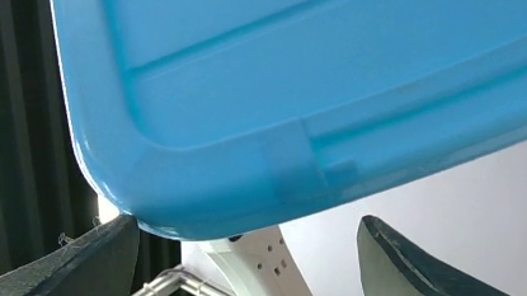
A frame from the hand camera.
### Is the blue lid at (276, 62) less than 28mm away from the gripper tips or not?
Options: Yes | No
No

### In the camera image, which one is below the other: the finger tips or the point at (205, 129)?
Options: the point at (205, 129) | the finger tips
the finger tips

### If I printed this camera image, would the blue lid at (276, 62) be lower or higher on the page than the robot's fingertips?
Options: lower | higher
higher

